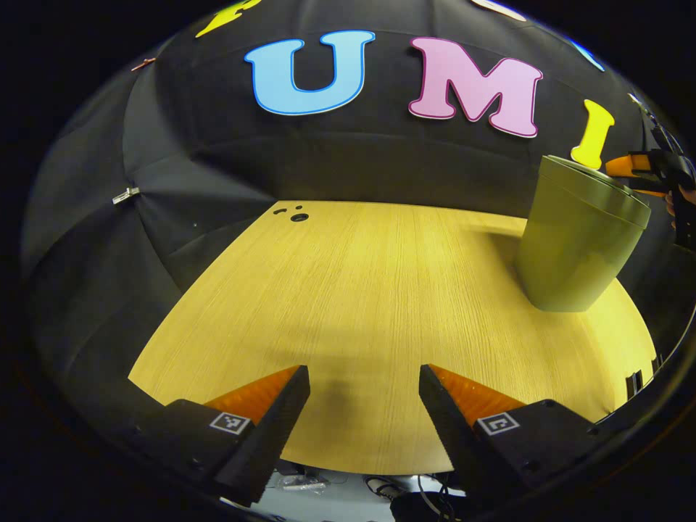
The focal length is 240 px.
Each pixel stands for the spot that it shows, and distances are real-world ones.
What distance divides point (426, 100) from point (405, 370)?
63.5cm

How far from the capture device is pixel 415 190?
61.8cm

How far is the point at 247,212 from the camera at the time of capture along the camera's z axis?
734mm

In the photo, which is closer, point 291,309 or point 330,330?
point 330,330

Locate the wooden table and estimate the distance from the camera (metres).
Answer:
(366, 304), 0.387 metres

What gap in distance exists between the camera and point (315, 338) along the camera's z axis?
33.0cm

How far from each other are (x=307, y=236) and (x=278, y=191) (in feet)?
0.822

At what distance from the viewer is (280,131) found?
52.7 cm

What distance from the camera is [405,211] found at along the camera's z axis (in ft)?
2.291

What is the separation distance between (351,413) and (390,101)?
69.2 centimetres

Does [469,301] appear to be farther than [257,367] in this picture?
Yes

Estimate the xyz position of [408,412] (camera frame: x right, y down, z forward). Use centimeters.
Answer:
(7.1, 21.1, 22.1)

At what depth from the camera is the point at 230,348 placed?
308mm

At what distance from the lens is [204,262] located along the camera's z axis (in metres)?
0.738

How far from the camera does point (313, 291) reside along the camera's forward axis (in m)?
0.418

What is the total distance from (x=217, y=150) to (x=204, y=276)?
44.9cm

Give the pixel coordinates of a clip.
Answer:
[125,194]

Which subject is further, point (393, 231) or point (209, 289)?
point (393, 231)

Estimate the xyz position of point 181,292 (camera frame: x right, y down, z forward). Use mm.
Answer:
(-607, 122, 679)

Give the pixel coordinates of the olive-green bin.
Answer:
(576,246)
